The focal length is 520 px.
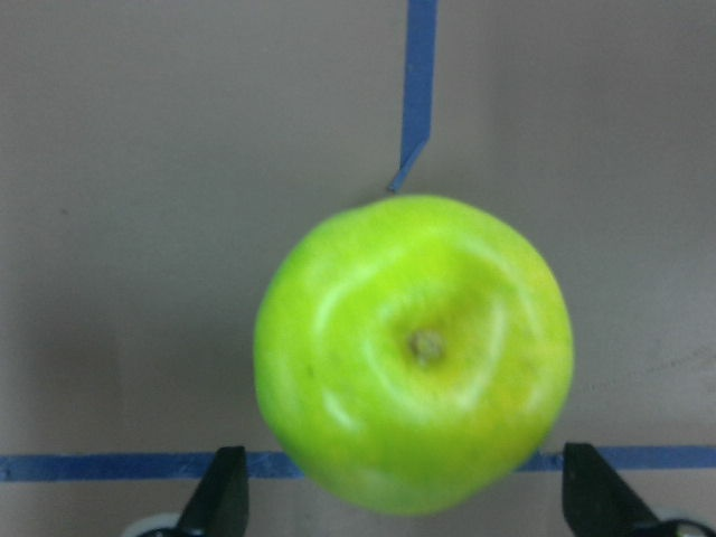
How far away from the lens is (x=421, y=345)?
0.136 metres

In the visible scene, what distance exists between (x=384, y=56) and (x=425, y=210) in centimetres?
6.5

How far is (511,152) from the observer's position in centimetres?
18.8

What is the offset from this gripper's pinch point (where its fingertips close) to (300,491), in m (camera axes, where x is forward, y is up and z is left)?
(0.037, -0.027, 0.035)

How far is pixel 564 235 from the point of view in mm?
194

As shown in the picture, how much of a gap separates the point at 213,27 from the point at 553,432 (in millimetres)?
193

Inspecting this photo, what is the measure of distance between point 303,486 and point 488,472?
0.272ft

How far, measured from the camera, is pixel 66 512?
0.619 feet

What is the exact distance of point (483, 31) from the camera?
0.596ft

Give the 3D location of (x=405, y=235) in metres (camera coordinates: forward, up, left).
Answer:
(0.141, 0.010, -0.012)

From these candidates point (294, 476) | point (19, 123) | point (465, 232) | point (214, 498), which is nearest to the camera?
point (214, 498)

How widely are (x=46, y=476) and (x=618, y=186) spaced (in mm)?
235

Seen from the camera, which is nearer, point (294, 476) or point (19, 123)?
point (19, 123)

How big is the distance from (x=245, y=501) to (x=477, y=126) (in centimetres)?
14.4

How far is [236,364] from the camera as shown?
0.617 feet

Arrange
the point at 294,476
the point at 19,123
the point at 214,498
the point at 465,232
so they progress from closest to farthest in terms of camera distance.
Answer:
the point at 214,498 < the point at 465,232 < the point at 19,123 < the point at 294,476

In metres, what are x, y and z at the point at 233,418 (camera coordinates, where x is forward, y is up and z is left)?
(0.191, -0.054, 0.047)

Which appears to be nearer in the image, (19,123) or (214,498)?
(214,498)

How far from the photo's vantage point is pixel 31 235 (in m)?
0.175

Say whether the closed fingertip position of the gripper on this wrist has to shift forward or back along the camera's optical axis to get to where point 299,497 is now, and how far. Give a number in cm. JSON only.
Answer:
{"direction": "forward", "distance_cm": 3.7}

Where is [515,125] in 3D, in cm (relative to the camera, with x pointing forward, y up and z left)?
(18.7, 5.2, -5.6)

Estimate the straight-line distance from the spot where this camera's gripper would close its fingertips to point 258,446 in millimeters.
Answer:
60

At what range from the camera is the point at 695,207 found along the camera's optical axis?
198 millimetres

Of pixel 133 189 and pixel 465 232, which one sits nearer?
pixel 465 232

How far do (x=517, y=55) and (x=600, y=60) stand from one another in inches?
1.23

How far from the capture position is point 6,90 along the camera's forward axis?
0.169 m

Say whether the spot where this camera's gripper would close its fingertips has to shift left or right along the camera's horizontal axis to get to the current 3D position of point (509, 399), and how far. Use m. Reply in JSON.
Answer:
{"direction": "right", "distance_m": 0.027}
